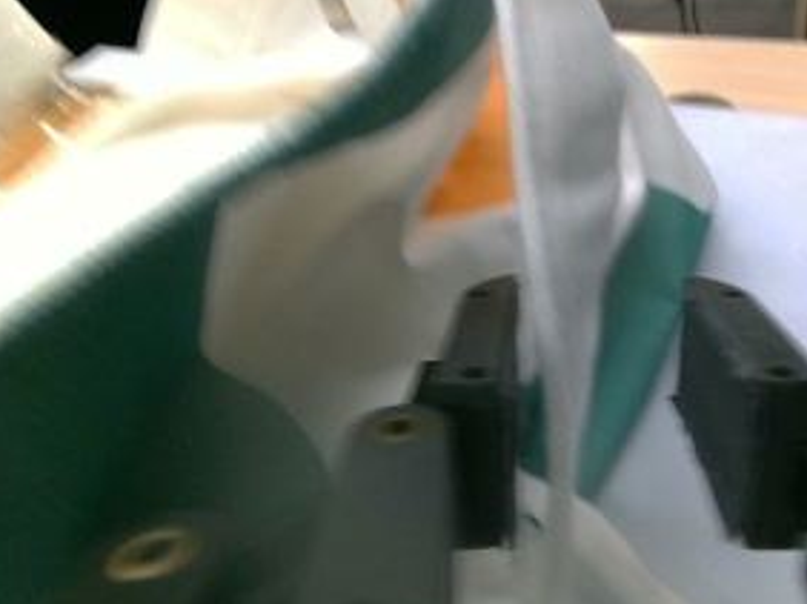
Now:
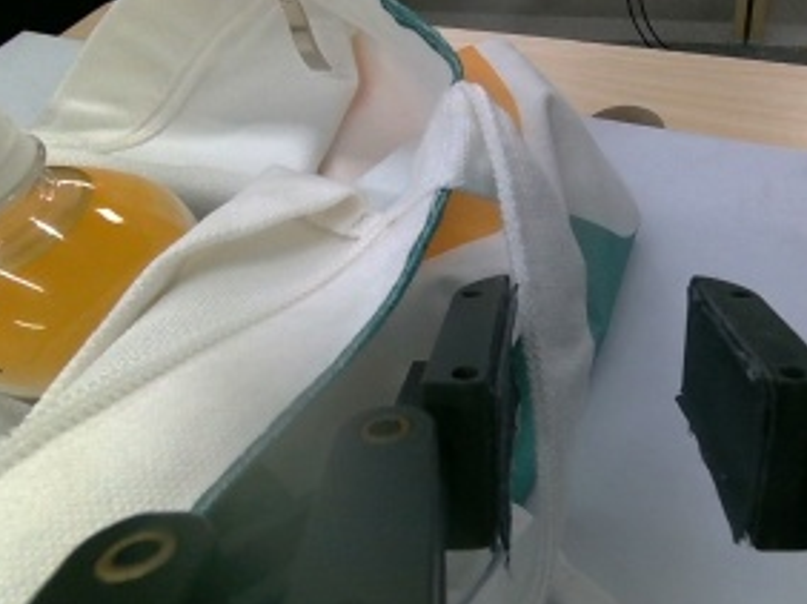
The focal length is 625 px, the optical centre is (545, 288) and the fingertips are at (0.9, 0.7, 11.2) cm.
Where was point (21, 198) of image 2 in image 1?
[38, 107]
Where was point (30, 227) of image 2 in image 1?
[43, 139]
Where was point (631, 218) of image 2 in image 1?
[708, 191]
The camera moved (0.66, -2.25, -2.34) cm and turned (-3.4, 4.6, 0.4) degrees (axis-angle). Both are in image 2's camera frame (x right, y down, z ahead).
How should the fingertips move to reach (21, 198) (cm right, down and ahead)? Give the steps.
Same point in image 1: (38, 107)
Lens distortion: small
Without the rotation = (38, 107) rotated by (3.4, -4.6, -0.4) degrees = (-64, 55)
Shift in y = 55 - 198 = -143 px
Pixels from centre = 55 - 288 = -233 px
Depth = (focal length * move down - pixels from centre * move ahead) / shift = (625 * (-2.25) - (-233) * (-2.34)) / (-143) = (-1406.25 - 545.22) / (-143) = -1951.47 / (-143) = 13.6 cm
Right of the camera = (x - centre x) * depth / focal length = (21 - 545) * 13.6 / 625 = -11.4 cm
Down from the camera = (y - centre y) * depth / focal length = (198 - 288) * 13.6 / 625 = -2.0 cm
Offset = (right, down, depth) - fingertips = (-11.4, -2.0, 13.6) - (0.9, 0.7, 11.2) = (-12.3, -2.7, 2.4) cm
Would the fingertips close on that exact spot? no
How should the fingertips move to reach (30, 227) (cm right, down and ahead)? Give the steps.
Same point in image 1: (43, 139)
Lens distortion: small
Without the rotation = (43, 139) rotated by (3.4, -4.6, -0.4) degrees = (-56, 91)
Shift in y = 91 - 227 = -136 px
Pixels from centre = 91 - 288 = -197 px
Depth = (focal length * move down - pixels from centre * move ahead) / shift = (625 * (-2.25) - (-197) * (-2.34)) / (-136) = (-1406.25 - 460.98) / (-136) = -1867.23 / (-136) = 13.7 cm
Right of the camera = (x - centre x) * depth / focal length = (30 - 545) * 13.7 / 625 = -11.3 cm
Down from the camera = (y - centre y) * depth / focal length = (227 - 288) * 13.7 / 625 = -1.3 cm
Offset = (right, down, depth) - fingertips = (-11.3, -1.3, 13.7) - (0.9, 0.7, 11.2) = (-12.2, -2.0, 2.5) cm
Would the fingertips close on that exact spot? no
